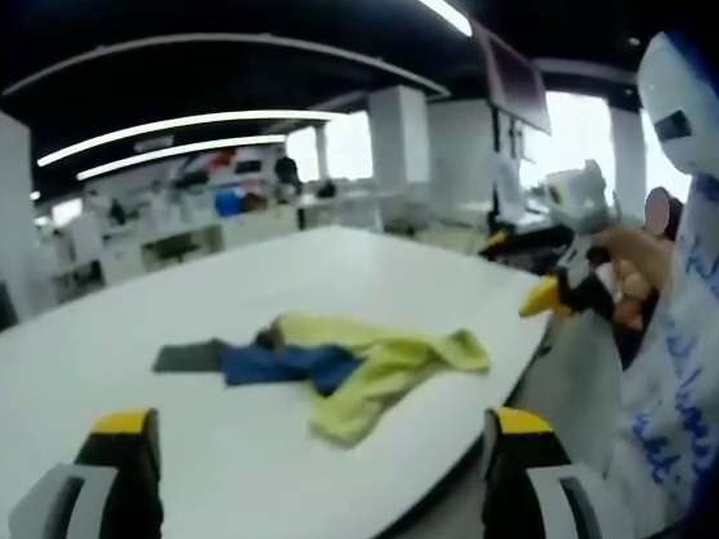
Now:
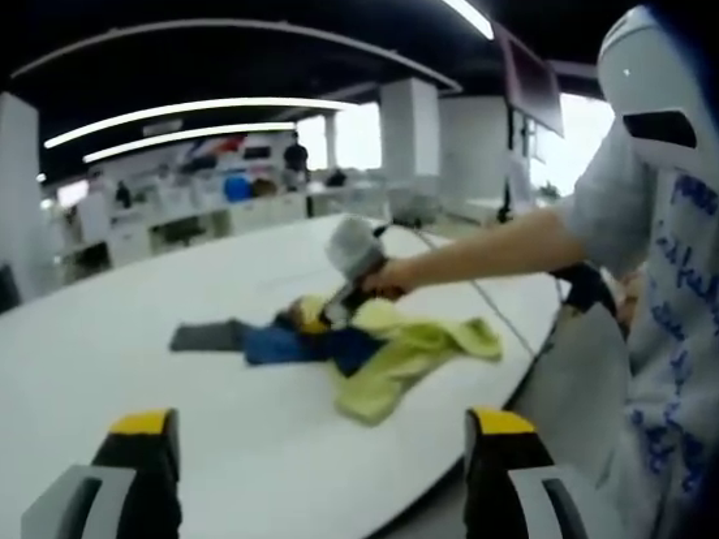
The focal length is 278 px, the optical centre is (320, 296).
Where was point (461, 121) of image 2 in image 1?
[450, 126]
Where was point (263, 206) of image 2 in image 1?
[255, 220]
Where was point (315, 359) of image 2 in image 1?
[294, 379]
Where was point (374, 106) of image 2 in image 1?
[363, 114]
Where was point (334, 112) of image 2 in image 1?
[323, 123]
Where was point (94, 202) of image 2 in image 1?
[87, 220]
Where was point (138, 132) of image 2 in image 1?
[130, 148]
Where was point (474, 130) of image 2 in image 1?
[464, 135]
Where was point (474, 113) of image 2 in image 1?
[462, 118]
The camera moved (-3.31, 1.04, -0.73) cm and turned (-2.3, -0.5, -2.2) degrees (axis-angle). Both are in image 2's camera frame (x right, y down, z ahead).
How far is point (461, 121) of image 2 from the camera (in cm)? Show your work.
Match in image 1: (450, 126)
Lens distortion: too large to triangulate
Depth by eye ≈ 402.5 cm
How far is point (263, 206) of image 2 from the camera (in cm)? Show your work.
Match in image 1: (255, 220)
Lens distortion: small
Corrected for the turn = (255, 220) rotated by (2.3, 0.5, 2.2) degrees = (260, 206)
Shift in x = 260 − 263 = -3 px, too small to triangulate
Depth by eye ≈ 249.5 cm
